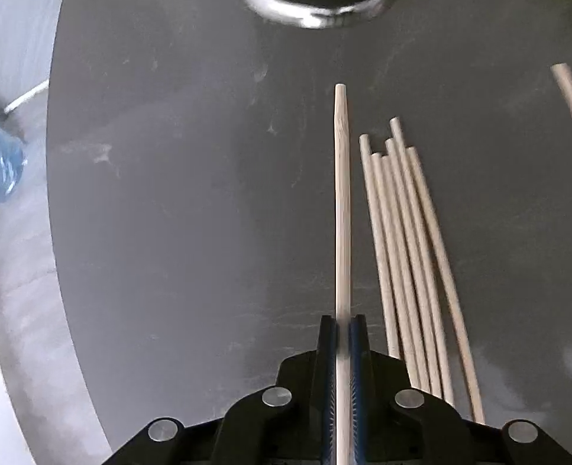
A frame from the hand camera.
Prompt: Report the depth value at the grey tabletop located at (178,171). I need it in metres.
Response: 0.199

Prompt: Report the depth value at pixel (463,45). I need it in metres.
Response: 0.207

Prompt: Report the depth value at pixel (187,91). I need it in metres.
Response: 0.209

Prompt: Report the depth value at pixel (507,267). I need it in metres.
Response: 0.177

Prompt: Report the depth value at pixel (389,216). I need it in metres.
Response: 0.184

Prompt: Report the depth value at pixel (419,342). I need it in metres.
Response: 0.170

